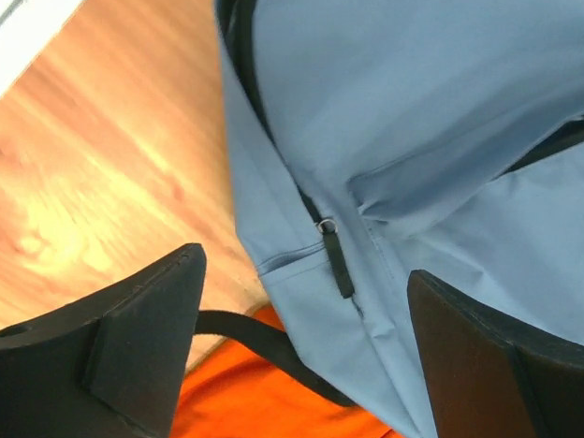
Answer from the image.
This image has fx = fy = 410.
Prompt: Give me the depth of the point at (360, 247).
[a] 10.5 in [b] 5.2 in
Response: a

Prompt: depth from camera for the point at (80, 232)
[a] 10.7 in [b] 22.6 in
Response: a

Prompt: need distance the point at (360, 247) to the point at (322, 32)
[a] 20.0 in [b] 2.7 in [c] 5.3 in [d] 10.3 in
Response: c

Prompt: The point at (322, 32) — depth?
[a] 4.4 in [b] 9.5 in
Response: b

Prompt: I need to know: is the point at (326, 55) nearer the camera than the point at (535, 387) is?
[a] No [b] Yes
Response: a

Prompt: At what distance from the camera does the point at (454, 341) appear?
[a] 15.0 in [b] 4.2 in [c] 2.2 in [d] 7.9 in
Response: b

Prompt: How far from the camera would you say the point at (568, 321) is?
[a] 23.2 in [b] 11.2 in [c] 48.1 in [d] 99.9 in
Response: b

